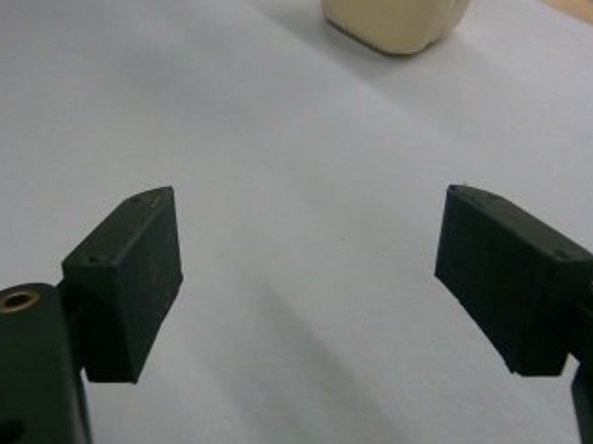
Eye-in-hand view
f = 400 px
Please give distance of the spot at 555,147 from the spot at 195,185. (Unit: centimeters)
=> 20.1 centimeters.
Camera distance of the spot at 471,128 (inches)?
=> 9.3 inches.
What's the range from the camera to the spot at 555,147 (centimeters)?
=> 23.3 centimeters.
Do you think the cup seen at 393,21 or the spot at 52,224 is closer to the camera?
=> The spot at 52,224.
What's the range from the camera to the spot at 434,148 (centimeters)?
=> 22.1 centimeters.
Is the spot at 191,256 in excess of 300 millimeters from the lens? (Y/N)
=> N.
